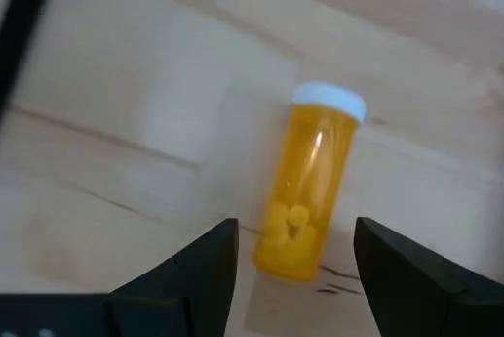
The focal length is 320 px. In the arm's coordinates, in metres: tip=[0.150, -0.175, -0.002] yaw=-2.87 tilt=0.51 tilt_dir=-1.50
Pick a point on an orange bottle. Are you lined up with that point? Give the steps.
Orange bottle: pixel (308, 190)
Spot straight below the gripper: (298, 231)
Gap right in the image ≈ 0.003 m
Gap up in the image ≈ 0.014 m
Image right, in the arm's axes = (cos(yaw), sin(yaw)) = (cos(-2.87), sin(-2.87)) = (-0.963, -0.268)
Image up, in the arm's axes = (-sin(yaw), cos(yaw)) = (0.268, -0.963)
Move = gap right × image right + gap up × image up = 0.003 × (-0.963, -0.268) + 0.014 × (0.268, -0.963) = (0.001, -0.014) m
Goal = tip + move = (0.150, -0.175) + (0.001, -0.014) = (0.151, -0.189) m
Distance to move = √(0.001² + (-0.014)²) = 0.014 m
Lined up (within 0.02 m)? 0.014 < 0.02, so yes
